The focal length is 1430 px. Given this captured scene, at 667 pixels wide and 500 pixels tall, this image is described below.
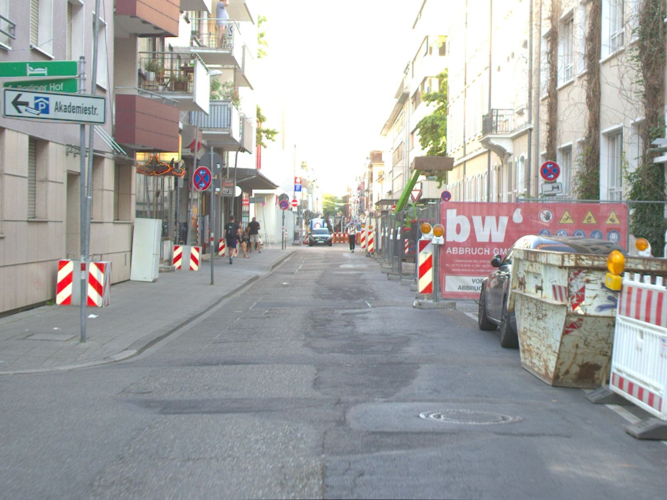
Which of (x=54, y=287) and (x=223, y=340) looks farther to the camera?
(x=54, y=287)

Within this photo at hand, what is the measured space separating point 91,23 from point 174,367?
1359 centimetres

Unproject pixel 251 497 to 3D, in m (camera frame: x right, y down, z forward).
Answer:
(-0.45, 1.34, 7.78)

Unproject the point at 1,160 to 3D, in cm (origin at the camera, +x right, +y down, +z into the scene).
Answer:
(-484, -130, 2085)

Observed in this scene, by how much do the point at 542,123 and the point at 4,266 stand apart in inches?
1210

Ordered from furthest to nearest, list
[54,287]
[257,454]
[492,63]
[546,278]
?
[492,63], [54,287], [546,278], [257,454]

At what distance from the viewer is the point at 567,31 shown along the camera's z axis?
43.8 meters

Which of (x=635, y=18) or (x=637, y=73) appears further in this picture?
(x=635, y=18)

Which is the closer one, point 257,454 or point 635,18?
point 257,454

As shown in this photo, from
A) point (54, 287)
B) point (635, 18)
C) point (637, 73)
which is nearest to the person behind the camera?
point (54, 287)

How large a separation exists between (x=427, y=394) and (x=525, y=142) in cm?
4158

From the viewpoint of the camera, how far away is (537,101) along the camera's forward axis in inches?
2024

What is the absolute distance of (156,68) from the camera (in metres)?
37.6

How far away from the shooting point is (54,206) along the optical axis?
24.2 m

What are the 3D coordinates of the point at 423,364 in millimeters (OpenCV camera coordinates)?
(960, 1212, 15183)

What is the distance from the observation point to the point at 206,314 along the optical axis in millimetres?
24128

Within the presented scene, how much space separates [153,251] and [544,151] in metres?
18.8

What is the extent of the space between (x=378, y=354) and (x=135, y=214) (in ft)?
60.2

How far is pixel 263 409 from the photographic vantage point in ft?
37.3

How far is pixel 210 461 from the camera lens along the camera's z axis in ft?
29.1

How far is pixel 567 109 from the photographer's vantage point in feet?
143

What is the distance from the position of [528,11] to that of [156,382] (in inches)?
1653

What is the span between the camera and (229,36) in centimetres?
5831
